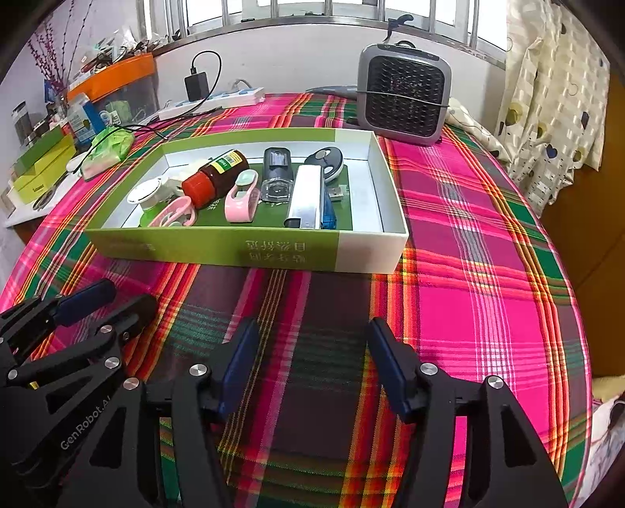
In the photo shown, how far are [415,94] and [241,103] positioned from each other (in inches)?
13.46

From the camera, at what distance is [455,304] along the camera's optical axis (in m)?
0.130

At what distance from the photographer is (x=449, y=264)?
15.0 centimetres

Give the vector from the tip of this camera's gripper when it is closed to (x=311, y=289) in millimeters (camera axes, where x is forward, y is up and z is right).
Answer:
(12, 21, -1)

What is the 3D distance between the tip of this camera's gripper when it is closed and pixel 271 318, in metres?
0.024

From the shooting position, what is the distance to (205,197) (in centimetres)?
17.6

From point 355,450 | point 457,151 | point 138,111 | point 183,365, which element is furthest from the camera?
point 138,111

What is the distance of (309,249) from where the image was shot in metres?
0.131

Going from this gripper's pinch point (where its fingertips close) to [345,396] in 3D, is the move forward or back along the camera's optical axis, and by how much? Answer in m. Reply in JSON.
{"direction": "back", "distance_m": 0.026}

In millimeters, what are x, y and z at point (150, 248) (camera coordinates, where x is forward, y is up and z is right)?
(140, 10, -111)

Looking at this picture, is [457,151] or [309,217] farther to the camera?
[457,151]

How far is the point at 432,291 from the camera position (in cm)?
13.7

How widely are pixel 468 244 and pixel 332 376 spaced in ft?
0.472

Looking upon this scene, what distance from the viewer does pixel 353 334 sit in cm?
12.3

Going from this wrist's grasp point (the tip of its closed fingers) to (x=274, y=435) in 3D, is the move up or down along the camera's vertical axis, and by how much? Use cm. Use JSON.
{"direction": "down", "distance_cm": 4.4}

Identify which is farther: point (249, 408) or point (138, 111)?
point (138, 111)

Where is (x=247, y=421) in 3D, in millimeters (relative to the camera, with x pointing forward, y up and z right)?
(94, -76, -30)

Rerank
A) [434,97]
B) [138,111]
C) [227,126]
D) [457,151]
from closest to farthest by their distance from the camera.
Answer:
[434,97]
[457,151]
[227,126]
[138,111]

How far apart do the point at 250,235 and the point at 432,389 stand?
0.109 metres

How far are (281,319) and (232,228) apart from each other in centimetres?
5.6

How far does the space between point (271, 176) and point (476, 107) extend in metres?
0.734

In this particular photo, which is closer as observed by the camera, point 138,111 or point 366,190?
point 366,190

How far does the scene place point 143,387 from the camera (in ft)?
0.199

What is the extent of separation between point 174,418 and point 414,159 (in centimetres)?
29.7

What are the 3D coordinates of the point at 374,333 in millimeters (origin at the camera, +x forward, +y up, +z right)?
(105, -32, 29)

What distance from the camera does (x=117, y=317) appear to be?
0.095 m

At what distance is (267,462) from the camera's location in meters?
0.082
